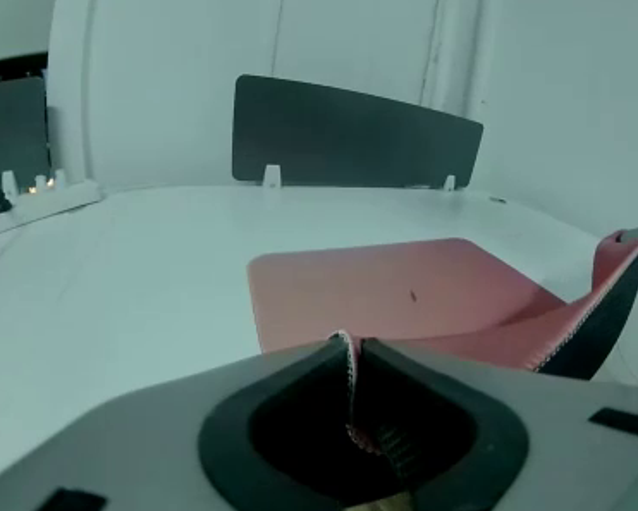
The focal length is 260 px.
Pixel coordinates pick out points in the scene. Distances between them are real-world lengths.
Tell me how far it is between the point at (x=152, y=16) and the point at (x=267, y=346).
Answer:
Approx. 74.9 cm.
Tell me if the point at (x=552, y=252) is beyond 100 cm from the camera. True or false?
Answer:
False.
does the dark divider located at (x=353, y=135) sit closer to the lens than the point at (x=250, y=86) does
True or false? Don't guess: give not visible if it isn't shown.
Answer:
False.
